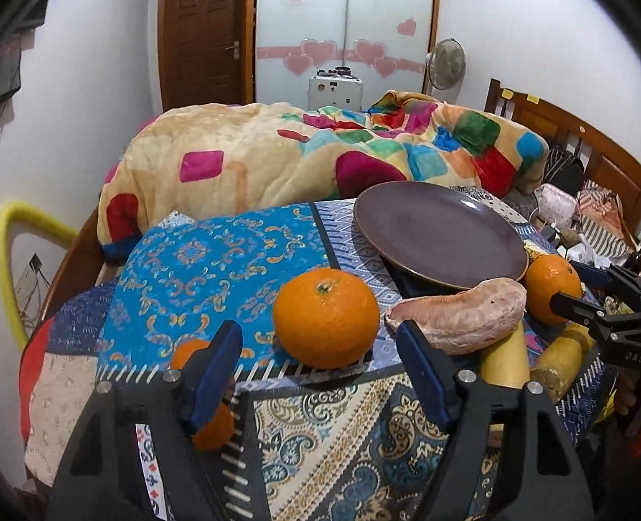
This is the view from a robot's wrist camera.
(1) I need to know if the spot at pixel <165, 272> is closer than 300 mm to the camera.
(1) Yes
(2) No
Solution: 1
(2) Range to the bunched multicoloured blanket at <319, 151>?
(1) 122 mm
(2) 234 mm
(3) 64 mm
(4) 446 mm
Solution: 4
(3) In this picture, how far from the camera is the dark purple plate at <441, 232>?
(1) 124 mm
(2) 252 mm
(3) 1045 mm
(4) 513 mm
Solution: 2
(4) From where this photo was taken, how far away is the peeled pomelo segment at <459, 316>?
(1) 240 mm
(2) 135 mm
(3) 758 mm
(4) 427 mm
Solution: 2
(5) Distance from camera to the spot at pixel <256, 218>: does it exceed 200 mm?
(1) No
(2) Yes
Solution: 2
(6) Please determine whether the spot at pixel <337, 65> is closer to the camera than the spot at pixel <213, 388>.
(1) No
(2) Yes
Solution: 1
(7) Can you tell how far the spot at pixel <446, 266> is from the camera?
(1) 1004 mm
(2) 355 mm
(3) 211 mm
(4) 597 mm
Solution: 3
